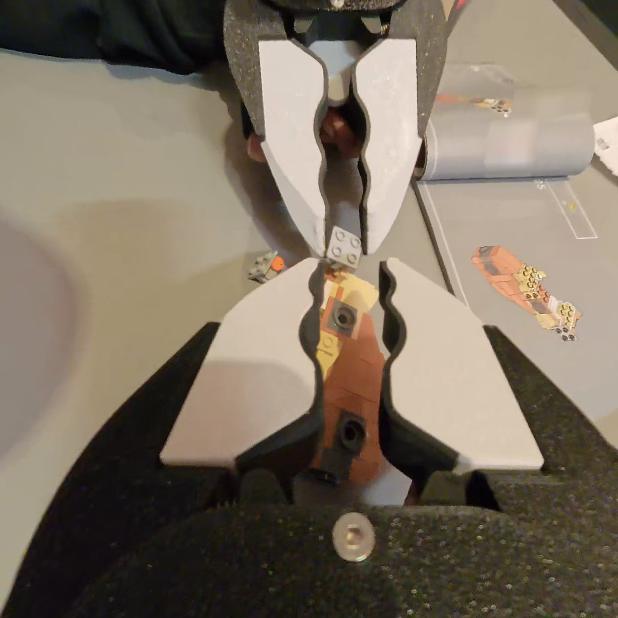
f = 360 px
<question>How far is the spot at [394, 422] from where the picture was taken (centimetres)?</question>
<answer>around 7.0cm</answer>
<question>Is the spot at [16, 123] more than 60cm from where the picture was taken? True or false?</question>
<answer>false</answer>
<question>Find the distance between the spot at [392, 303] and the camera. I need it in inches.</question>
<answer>around 3.9in</answer>
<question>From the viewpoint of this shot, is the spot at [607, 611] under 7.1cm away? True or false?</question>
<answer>true</answer>
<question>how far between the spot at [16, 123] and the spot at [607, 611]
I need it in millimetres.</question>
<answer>around 324mm</answer>
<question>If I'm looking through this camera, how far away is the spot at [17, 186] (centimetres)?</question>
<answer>around 21.6cm</answer>
